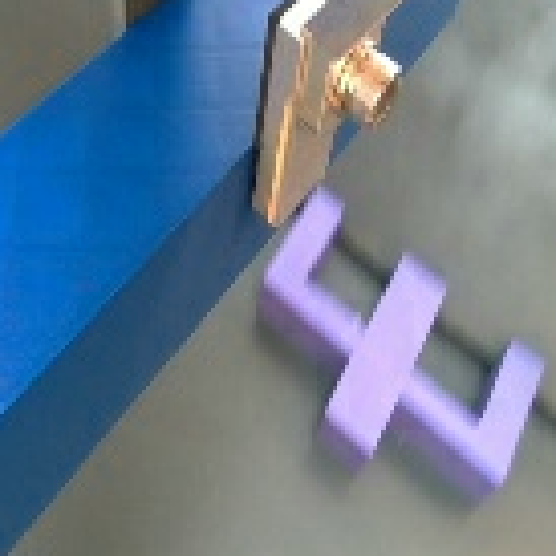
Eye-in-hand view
Distance of the surface at (107, 176) from the lens? Answer: Roughly 5.4 inches.
please estimate depth for the surface at (314, 375) Answer: Roughly 16.0 inches.
the depth at the surface at (383, 294)? Answer: Roughly 17.3 inches.
Please identify which of the surface at (144, 367) and the surface at (533, 371) is nearest the camera. Answer: The surface at (144, 367).
How far does the surface at (371, 269) lie from the point of view of this shot? Answer: Roughly 17.5 inches.
